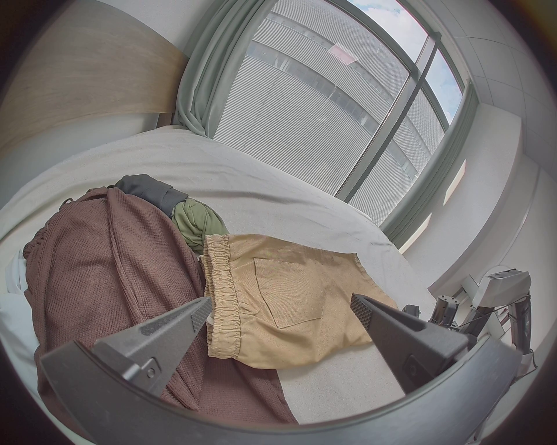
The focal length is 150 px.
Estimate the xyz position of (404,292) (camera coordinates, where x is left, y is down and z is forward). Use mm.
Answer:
(-542, 301, 489)

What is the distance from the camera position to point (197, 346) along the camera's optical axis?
11.6 centimetres

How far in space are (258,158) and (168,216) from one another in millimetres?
1076

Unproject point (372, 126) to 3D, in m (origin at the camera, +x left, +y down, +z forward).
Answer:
(-0.877, -0.903, 1.112)

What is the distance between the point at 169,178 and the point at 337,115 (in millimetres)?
1305

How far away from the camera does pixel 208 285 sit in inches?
6.46

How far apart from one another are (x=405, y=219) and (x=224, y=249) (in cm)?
207.3

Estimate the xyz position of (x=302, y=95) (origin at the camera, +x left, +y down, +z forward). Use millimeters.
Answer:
(-183, -962, 920)

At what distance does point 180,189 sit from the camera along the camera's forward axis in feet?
1.083

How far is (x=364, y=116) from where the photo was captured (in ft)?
3.466

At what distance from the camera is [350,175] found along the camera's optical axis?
1.372 meters

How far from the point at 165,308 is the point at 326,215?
0.721 meters

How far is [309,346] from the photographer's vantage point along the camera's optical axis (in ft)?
0.552

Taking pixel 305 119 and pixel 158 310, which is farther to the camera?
pixel 305 119

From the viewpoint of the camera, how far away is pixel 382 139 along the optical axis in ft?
3.598

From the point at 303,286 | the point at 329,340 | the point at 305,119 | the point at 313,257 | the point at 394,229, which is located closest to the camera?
the point at 329,340

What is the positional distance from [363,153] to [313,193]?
0.792 m

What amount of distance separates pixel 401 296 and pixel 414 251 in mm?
1644

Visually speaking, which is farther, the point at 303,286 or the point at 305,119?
the point at 305,119

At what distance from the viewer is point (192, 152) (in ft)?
1.855

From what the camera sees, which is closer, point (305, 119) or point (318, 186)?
point (305, 119)

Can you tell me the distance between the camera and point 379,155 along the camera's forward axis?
1159 millimetres

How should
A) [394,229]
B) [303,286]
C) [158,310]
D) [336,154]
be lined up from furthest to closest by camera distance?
[394,229]
[336,154]
[303,286]
[158,310]
